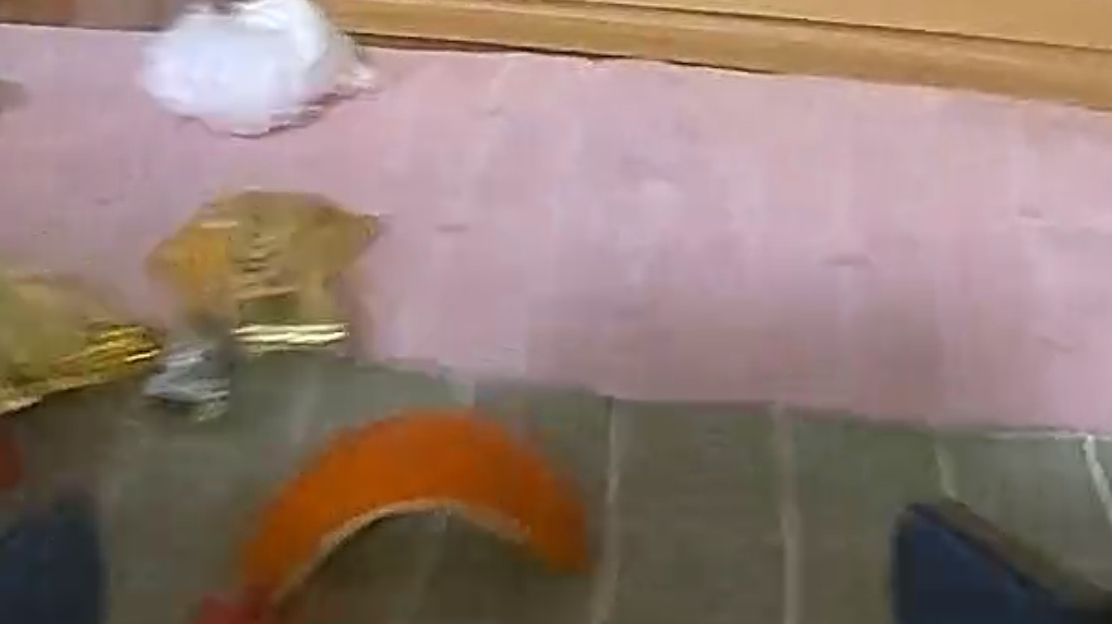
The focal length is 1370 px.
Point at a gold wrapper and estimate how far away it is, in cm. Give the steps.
Location: (253, 266)
Edges: (163, 243), (339, 288)
Size in pixels = sqrt((339 - 163)**2 + (288 - 243)**2) = 182 px
Physical size ~ 3.7 cm
Distance from the camera = focal length * physical size / size in pixels = 1370 * 3.7 / 182 = 27.9 cm
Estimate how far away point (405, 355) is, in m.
0.260
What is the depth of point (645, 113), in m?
0.335
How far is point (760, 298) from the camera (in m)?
0.273
